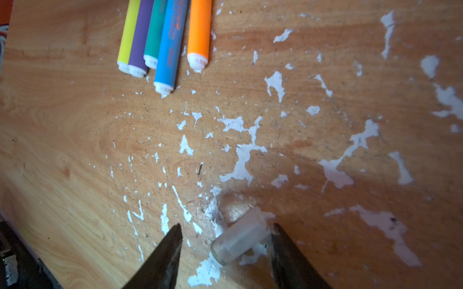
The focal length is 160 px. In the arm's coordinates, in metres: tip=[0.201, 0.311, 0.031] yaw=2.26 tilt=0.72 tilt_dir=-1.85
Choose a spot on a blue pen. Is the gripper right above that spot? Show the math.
Blue pen: at (176, 10)
Going straight down, the gripper lands at: (234, 222)
Offset right in the picture ~ -0.043 m
Offset up in the picture ~ 0.151 m
Picture right, in the arm's axes = (cos(yaw), sin(yaw)) = (cos(2.26), sin(2.26)) = (-0.636, 0.772)
Picture up, in the arm's axes = (-sin(yaw), cos(yaw)) = (-0.772, -0.636)
Move = offset right * picture right + offset up * picture up = -0.043 * (-0.636, 0.772) + 0.151 * (-0.772, -0.636) = (-0.089, -0.129) m
New position = tip + move = (0.201, 0.311) + (-0.089, -0.129) = (0.112, 0.182) m
Distance to move = sqrt((-0.089)**2 + (-0.129)**2) = 0.157 m
Lined up (within 0.02 m)? 0.157 >= 0.02, so no
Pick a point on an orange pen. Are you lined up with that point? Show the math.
Orange pen: at (200, 29)
Going straight down, the gripper lands at: (234, 222)
Offset right in the picture ~ -0.020 m
Offset up in the picture ~ 0.128 m
Picture right, in the arm's axes = (cos(yaw), sin(yaw)) = (cos(2.26), sin(2.26)) = (-0.636, 0.772)
Picture up, in the arm's axes = (-sin(yaw), cos(yaw)) = (-0.772, -0.636)
Move = offset right * picture right + offset up * picture up = -0.020 * (-0.636, 0.772) + 0.128 * (-0.772, -0.636) = (-0.086, -0.097) m
New position = tip + move = (0.201, 0.311) + (-0.086, -0.097) = (0.115, 0.214) m
Distance to move = sqrt((-0.086)**2 + (-0.097)**2) = 0.130 m
Lined up (within 0.02 m)? 0.130 >= 0.02, so no
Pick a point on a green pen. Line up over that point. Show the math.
Green pen: at (158, 14)
Going straight down, the gripper lands at: (234, 222)
Offset right in the picture ~ -0.062 m
Offset up in the picture ~ 0.153 m
Picture right, in the arm's axes = (cos(yaw), sin(yaw)) = (cos(2.26), sin(2.26)) = (-0.636, 0.772)
Picture up, in the arm's axes = (-sin(yaw), cos(yaw)) = (-0.772, -0.636)
Move = offset right * picture right + offset up * picture up = -0.062 * (-0.636, 0.772) + 0.153 * (-0.772, -0.636) = (-0.079, -0.145) m
New position = tip + move = (0.201, 0.311) + (-0.079, -0.145) = (0.122, 0.166) m
Distance to move = sqrt((-0.079)**2 + (-0.145)**2) = 0.165 m
Lined up already (within 0.02 m)? 0.165 >= 0.02, so no
